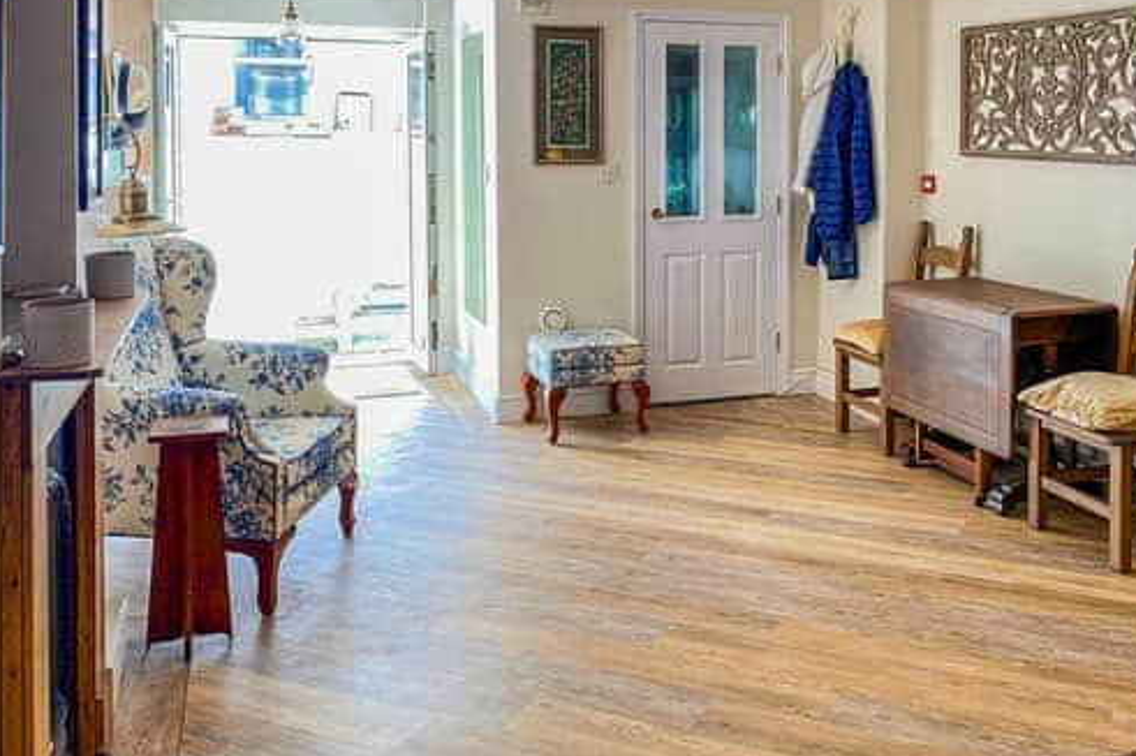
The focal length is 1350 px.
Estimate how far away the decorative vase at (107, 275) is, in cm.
306.4
